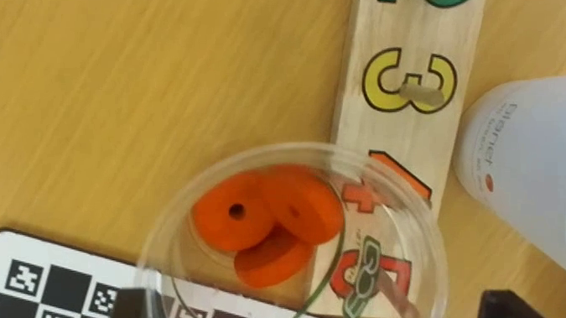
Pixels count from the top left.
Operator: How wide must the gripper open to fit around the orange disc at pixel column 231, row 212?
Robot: 3.2 centimetres
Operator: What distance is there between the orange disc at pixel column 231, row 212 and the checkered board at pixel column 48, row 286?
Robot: 9.2 centimetres
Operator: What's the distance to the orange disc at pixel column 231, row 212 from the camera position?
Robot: 26.9 centimetres
